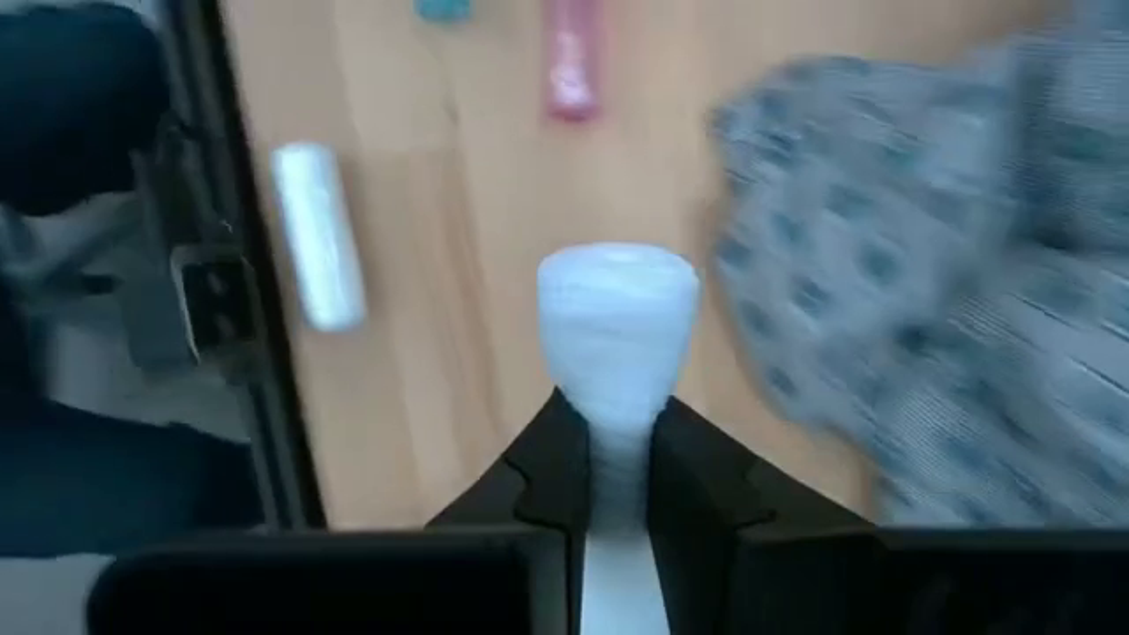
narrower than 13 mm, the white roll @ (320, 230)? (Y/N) N
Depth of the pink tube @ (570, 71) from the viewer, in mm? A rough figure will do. 247
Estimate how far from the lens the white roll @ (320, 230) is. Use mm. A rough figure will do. 228
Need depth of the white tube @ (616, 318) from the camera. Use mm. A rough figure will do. 89
